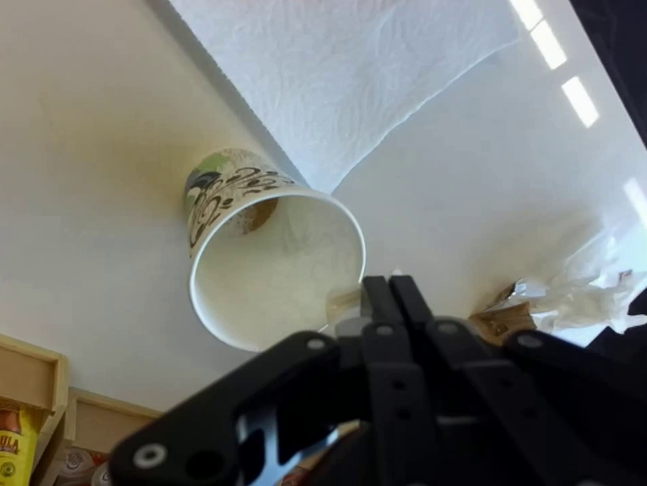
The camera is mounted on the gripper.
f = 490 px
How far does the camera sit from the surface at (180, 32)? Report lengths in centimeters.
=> The camera is 27.6 centimeters from the surface at (180, 32).
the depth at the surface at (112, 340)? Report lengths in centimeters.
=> About 35.6 centimeters.
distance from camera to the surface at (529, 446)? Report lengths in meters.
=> The camera is 0.081 meters from the surface at (529, 446).
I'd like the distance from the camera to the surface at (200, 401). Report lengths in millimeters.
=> 98 millimeters or so.
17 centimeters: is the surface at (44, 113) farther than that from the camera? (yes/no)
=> Yes
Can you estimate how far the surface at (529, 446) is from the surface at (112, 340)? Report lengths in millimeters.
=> I'd say 335 millimeters.
